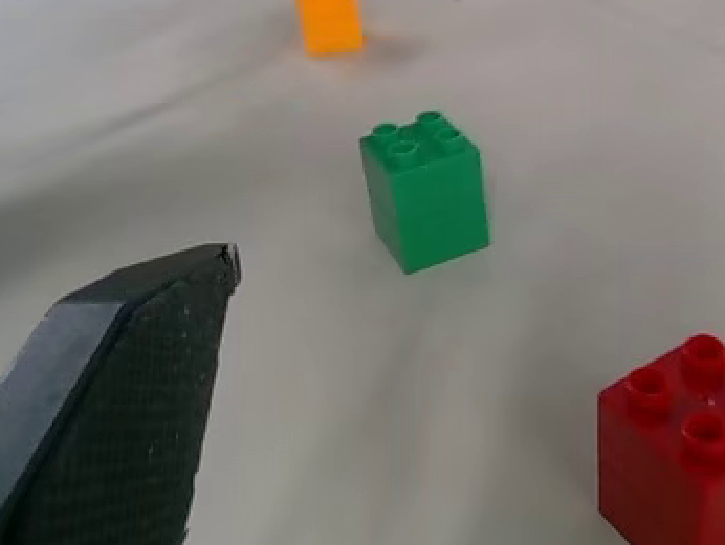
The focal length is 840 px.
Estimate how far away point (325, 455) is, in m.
0.209
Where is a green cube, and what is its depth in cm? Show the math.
Location: (426, 189)
Opposite edges: (409, 125), (446, 260)
Span in the image = sqrt((446 - 409)^2 + (260 - 125)^2) = 140 px
Actual span: about 4.7 cm
Distance = focal length * actual span / span in the image = 840 * 4.7 / 140 = 28.2 cm
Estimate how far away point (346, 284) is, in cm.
27.2
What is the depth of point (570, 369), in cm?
22.5
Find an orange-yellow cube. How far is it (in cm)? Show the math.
Location: (327, 7)
Opposite edges: (299, 14), (359, 5)
Span in the image = sqrt((359 - 299)^2 + (14 - 5)^2) = 61 px
Actual span: about 3.2 cm
Distance = focal length * actual span / span in the image = 840 * 3.2 / 61 = 44.1 cm
